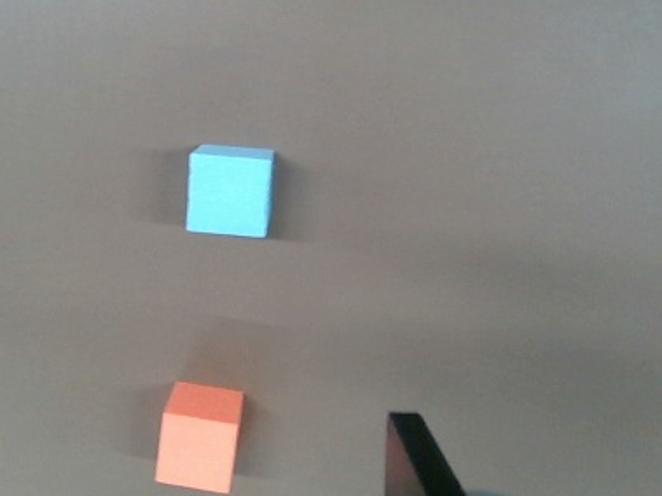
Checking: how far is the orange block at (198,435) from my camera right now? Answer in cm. It's roughly 54.8 cm from the lens.
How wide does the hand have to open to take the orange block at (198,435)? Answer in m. The orange block at (198,435): about 0.061 m.
